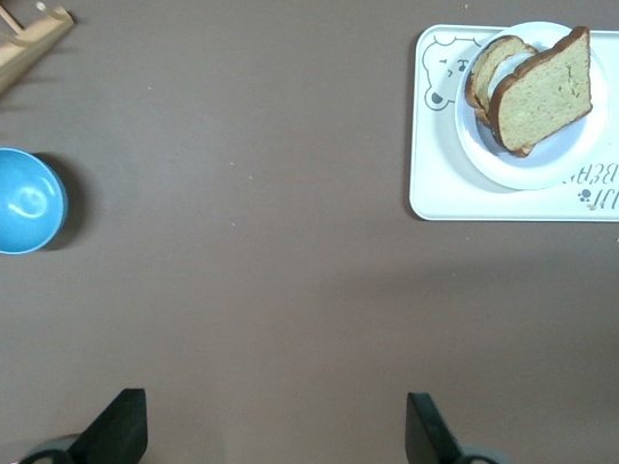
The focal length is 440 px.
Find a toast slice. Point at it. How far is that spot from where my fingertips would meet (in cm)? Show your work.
Where the fingertips would meet: at (277, 416), depth ≈ 16.4 cm
Toast slice: at (544, 96), depth ≈ 55.1 cm
Ahead = object depth - fingertip depth = 55.1 - 16.4 = 38.7 cm
Right of the fingertips ≈ 31.0 cm
Down from the fingertips ≈ -25.4 cm
Distance = sqrt(ahead^2 + right^2 + down^2) = sqrt(38.7^2 + 31.0^2 + (-25.4)^2) = 55.7 cm
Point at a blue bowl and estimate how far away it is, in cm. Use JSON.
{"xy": [9, 198], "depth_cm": 59.1}
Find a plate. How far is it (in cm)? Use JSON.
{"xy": [554, 159], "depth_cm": 64.1}
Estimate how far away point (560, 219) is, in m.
0.653
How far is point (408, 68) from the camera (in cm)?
61.3
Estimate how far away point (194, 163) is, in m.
0.615
